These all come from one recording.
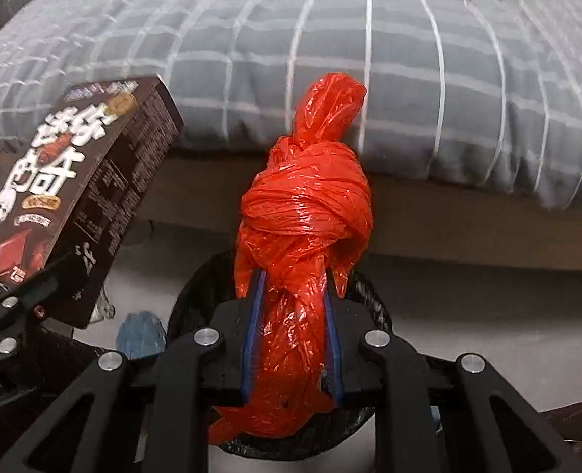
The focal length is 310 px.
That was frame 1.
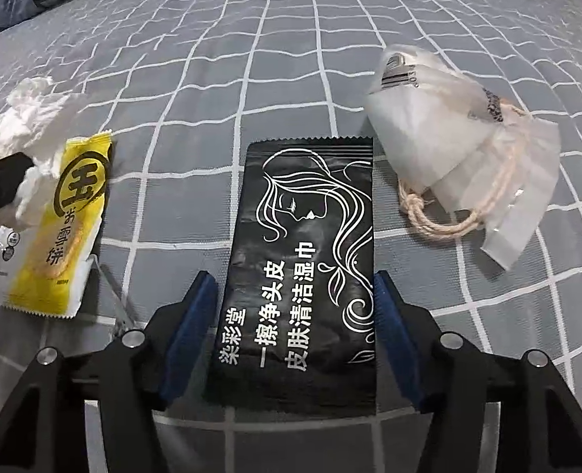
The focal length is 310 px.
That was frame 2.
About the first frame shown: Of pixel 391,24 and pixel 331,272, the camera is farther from pixel 391,24.
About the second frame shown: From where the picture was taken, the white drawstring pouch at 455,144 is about 10.8 centimetres away.
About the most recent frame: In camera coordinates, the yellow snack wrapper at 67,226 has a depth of 13.2 centimetres.
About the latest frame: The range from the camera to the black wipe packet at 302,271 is 11.9 centimetres.
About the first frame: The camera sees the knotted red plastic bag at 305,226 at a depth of 11.5 centimetres.
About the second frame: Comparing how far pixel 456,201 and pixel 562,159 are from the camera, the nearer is pixel 456,201.
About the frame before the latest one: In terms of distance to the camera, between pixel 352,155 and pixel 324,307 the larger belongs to pixel 352,155.
